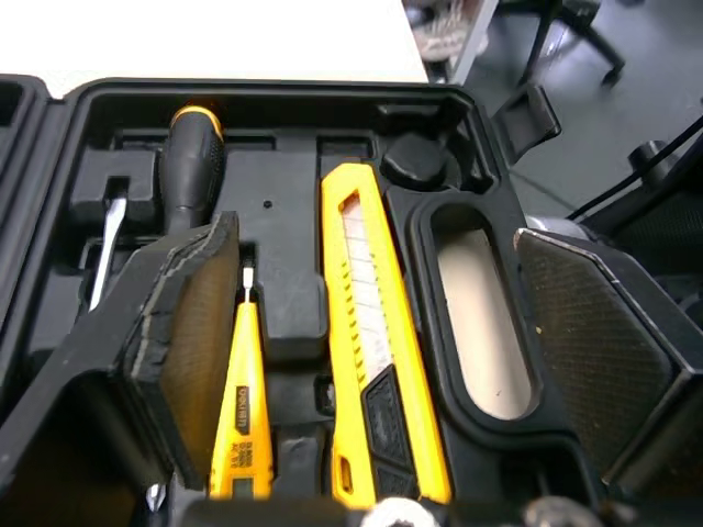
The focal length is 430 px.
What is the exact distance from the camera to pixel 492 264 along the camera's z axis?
18.2 cm

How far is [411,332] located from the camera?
5.76 inches

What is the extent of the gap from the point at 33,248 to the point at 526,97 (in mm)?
212

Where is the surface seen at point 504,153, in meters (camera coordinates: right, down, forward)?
(0.072, -0.053, 0.205)

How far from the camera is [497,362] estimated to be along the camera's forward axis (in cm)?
16.5

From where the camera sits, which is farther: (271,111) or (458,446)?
(271,111)

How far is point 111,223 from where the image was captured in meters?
0.164

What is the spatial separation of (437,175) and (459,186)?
16mm

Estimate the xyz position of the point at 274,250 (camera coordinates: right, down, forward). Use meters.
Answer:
(-0.031, -0.005, 0.168)

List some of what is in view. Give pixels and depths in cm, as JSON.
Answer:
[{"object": "yellow utility knife", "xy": [368, 328], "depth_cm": 15.2}, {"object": "yellow tester pen", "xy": [245, 406], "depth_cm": 13.8}]

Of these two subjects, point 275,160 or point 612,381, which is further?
point 275,160

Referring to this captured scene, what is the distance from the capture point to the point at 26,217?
158 millimetres

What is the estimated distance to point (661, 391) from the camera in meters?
0.059

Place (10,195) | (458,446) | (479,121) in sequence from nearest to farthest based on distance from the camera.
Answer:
(458,446) → (10,195) → (479,121)

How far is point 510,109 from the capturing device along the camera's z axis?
7.97 inches

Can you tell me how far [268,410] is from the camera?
0.143 metres

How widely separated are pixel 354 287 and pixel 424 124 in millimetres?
97

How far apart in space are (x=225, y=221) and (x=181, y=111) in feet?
0.402
